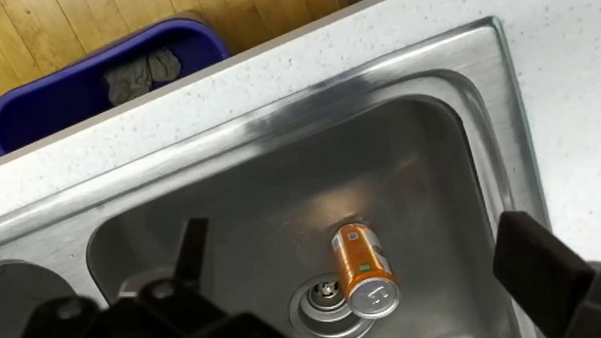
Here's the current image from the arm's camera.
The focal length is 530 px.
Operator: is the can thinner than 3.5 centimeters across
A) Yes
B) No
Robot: B)
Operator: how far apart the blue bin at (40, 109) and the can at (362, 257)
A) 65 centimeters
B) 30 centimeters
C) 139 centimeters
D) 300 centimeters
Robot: A)
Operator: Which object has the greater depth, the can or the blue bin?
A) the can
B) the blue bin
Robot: B)
